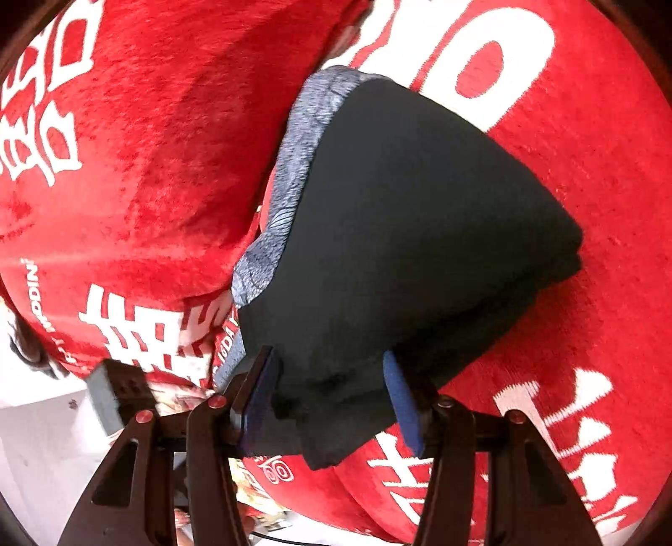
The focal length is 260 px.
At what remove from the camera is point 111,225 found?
0.701 feet

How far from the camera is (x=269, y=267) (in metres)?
0.180

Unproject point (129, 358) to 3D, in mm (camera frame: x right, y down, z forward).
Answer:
(-476, 173, 461)

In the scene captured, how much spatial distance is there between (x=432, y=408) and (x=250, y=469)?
0.682 metres

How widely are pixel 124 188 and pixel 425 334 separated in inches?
11.18

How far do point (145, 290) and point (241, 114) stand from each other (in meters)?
0.283

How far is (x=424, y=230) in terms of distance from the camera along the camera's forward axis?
0.099 meters

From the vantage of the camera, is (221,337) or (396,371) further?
(221,337)

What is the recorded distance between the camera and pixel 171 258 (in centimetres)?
31.2

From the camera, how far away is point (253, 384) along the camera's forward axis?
0.286 ft

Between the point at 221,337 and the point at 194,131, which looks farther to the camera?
the point at 221,337

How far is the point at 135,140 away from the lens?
149mm

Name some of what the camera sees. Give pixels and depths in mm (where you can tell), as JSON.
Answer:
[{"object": "white floor", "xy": [42, 441]}, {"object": "red blanket", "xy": [567, 147]}, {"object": "pants", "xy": [399, 235], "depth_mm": 106}, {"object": "waistband", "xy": [290, 177]}]

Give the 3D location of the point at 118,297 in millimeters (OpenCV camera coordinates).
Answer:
(-330, 20, 302)

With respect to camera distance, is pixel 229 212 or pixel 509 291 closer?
pixel 509 291

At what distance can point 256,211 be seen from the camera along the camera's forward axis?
0.306 m

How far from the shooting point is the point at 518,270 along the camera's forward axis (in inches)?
3.28

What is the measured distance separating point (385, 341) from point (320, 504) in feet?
1.247
